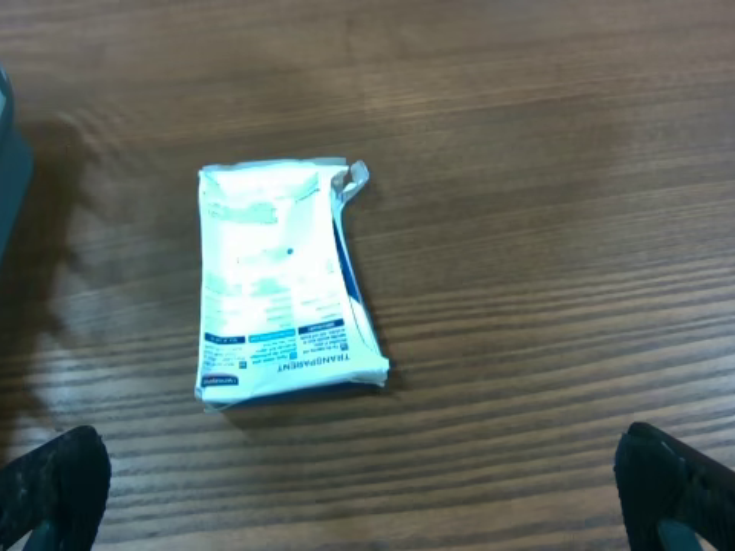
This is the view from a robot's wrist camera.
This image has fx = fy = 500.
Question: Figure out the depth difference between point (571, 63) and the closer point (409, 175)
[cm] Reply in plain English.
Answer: Taking point (409, 175) as the reference, point (571, 63) is farther away by 5.0 cm.

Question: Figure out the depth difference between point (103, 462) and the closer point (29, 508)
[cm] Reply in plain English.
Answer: Taking point (29, 508) as the reference, point (103, 462) is farther away by 2.0 cm.

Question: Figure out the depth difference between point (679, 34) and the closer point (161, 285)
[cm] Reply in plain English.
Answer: Taking point (161, 285) as the reference, point (679, 34) is farther away by 10.3 cm.

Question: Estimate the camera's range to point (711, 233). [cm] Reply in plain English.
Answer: The range from the camera to point (711, 233) is 26.1 cm.

